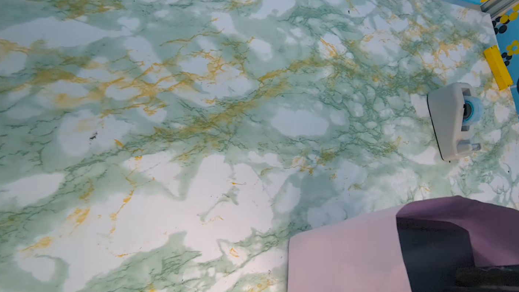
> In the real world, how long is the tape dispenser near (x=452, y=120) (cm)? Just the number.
11.3
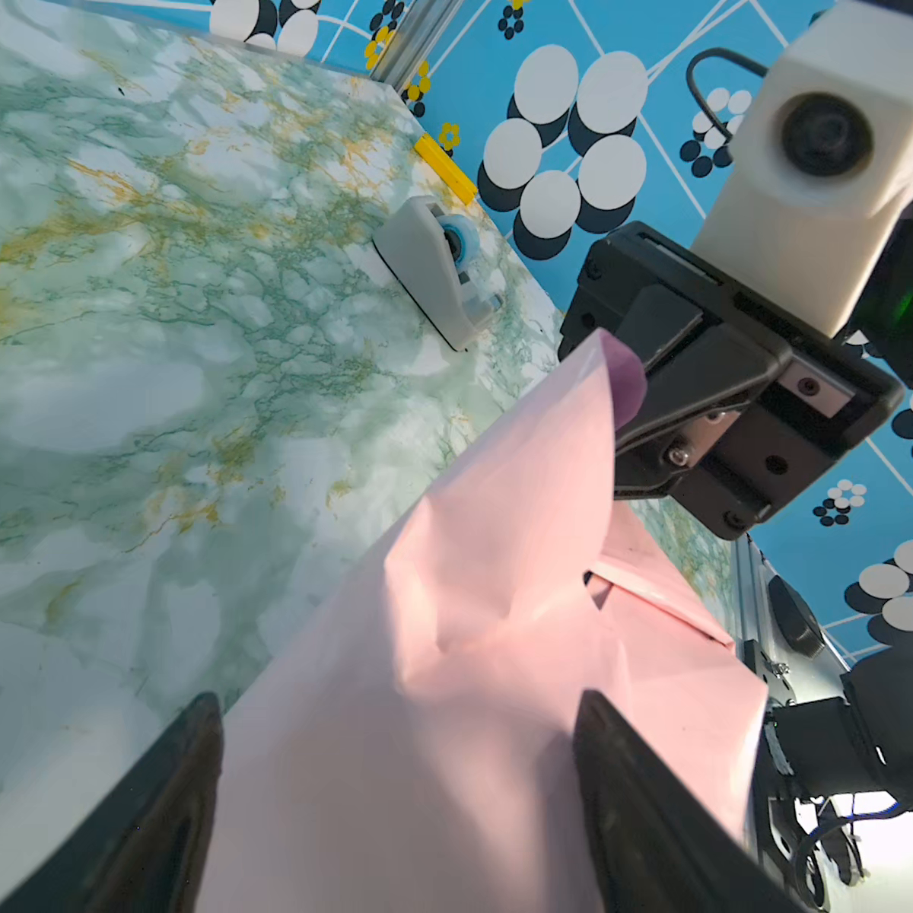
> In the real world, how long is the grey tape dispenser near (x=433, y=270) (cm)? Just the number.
11.4
